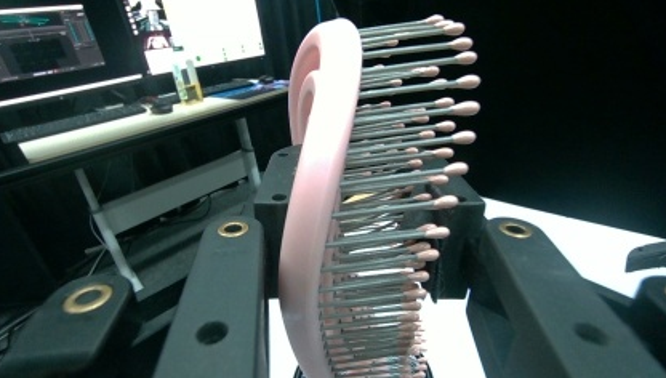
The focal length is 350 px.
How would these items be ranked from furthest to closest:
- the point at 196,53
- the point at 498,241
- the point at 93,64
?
1. the point at 196,53
2. the point at 93,64
3. the point at 498,241

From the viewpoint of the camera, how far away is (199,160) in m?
1.95

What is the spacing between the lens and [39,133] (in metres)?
1.14

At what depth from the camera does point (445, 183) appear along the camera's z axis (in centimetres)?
9.1

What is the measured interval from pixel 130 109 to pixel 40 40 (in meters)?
0.35

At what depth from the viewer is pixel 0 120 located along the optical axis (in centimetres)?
119.5

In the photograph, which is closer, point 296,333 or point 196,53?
point 296,333

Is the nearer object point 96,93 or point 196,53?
point 96,93

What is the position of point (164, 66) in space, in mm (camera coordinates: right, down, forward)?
(-726, -527, 1486)

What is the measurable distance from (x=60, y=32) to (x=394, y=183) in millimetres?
1626

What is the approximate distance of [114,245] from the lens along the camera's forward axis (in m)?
1.48

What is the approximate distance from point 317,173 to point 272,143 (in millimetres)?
2451

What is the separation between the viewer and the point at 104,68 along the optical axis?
1355 mm

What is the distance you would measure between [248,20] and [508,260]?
188.2 cm

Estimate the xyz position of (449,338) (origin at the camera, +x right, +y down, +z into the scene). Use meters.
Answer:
(0.120, 0.154, 0.356)

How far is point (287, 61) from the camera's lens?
7.567ft

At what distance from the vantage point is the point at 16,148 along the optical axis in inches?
41.75

